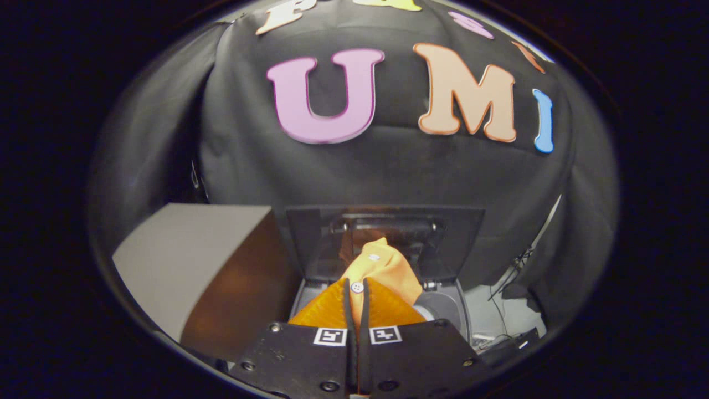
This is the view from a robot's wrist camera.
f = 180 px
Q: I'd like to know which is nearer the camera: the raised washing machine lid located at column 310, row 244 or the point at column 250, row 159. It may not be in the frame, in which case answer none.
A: raised washing machine lid located at column 310, row 244
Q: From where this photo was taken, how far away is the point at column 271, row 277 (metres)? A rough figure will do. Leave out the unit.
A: 0.26
